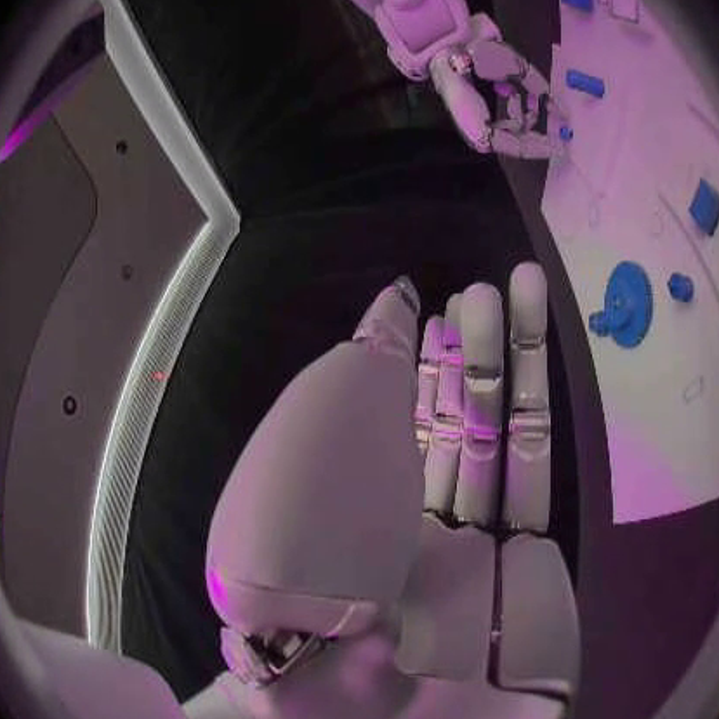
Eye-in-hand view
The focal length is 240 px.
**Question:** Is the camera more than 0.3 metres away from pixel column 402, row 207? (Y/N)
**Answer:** Y

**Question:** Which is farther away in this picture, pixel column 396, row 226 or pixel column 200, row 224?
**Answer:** pixel column 200, row 224

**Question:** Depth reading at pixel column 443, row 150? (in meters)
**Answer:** 0.676

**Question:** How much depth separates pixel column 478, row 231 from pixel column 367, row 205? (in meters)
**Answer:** 0.240

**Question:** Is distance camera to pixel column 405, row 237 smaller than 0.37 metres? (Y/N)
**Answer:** N

